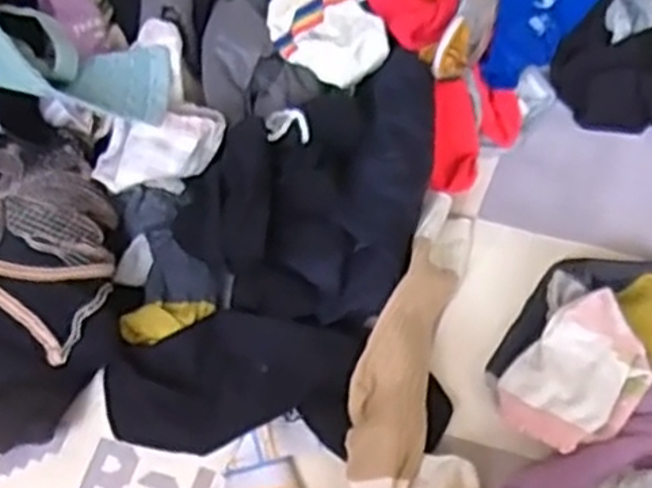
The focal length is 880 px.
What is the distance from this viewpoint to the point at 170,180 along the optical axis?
0.606 m

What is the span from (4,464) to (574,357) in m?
0.374

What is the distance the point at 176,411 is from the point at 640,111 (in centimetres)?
42.7

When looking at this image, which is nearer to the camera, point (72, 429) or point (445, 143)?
point (72, 429)

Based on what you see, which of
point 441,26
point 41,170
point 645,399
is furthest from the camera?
point 441,26

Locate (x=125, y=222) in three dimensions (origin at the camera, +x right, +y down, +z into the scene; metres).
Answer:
(-0.142, -0.015, 0.625)

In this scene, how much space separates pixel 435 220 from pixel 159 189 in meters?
0.196

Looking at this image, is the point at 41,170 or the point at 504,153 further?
the point at 504,153

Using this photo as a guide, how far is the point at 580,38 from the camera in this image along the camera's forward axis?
70.0cm

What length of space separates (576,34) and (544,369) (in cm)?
30.2

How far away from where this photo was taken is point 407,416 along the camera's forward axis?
20.56 inches

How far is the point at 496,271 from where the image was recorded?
627mm

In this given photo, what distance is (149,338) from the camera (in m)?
0.596

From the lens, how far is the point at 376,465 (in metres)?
0.508

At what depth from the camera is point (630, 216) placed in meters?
0.661

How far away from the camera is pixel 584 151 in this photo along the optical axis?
699mm

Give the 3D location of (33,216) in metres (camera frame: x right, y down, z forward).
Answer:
(-0.190, -0.018, 0.577)

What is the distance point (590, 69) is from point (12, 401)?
498mm

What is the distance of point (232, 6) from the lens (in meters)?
0.654

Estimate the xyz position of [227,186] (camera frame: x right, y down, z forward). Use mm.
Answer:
(-66, -39, 591)

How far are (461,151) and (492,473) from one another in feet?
0.859

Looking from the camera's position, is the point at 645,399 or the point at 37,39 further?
the point at 37,39

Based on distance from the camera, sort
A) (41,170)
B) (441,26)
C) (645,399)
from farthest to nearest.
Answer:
1. (441,26)
2. (41,170)
3. (645,399)
